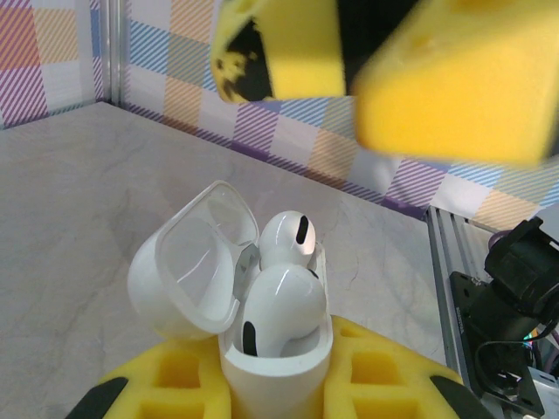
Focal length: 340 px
Operator: The surface at (437, 223) farther than the open charging case seen at (188, 279) by (centimetres)? Reply in plain English.
Robot: Compared with the open charging case seen at (188, 279), the surface at (437, 223) is farther from the lens by 58.0 cm.
Operator: Which is the more faraway one, the surface at (439, 143) or the surface at (445, 217)? Reply in plain English.
Robot: Of the surface at (439, 143) and the surface at (445, 217), the one farther from the camera is the surface at (445, 217).
Operator: Report the depth value at the surface at (554, 212). Measure in centimetres. Reply in plain English.
Robot: From the viewpoint of this photo, the surface at (554, 212) is 34.2 cm away.
Operator: Distance of the surface at (334, 339) from the lens (centimetres)? Reply in plain English.
Robot: In camera coordinates, the surface at (334, 339) has a depth of 7.2 cm.
Operator: between the surface at (31, 341) and the surface at (336, 200) which is further from camera
Reply in plain English.
Robot: Comparing the surface at (31, 341) with the surface at (336, 200), the object at greater depth is the surface at (336, 200).
